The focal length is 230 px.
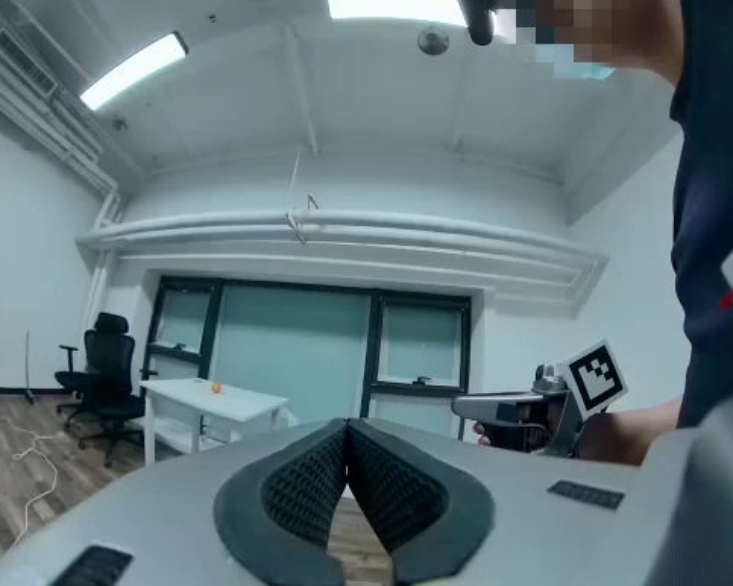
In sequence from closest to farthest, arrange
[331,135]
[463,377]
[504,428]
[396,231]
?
[504,428] < [396,231] < [463,377] < [331,135]

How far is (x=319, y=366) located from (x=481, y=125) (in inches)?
113.40

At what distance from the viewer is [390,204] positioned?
207.0 cm

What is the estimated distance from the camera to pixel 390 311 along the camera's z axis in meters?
2.219

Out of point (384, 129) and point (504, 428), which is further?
point (384, 129)

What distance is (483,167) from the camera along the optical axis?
222.0 cm

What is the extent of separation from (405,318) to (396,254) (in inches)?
24.64

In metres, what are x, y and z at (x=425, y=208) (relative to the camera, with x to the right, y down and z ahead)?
(0.552, -0.782, 2.060)

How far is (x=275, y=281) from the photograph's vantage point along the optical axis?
2.280 meters

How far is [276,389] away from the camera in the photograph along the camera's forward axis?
2.025 m

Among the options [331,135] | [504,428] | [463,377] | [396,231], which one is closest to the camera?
[504,428]

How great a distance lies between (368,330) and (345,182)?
145.6 cm

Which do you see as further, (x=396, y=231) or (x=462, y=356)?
(x=462, y=356)

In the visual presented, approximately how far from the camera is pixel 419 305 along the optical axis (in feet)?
7.219

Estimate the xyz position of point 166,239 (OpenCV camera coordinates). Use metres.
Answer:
(-1.940, -0.563, 1.751)

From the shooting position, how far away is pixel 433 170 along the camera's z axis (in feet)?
7.179

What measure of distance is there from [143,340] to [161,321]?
33.4cm

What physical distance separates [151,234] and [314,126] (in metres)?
2.020

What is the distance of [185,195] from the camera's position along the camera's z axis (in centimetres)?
216.3

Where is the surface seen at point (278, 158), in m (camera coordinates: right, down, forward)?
(-0.947, -1.511, 2.251)

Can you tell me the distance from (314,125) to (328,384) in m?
2.631

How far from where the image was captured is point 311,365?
2.089 meters
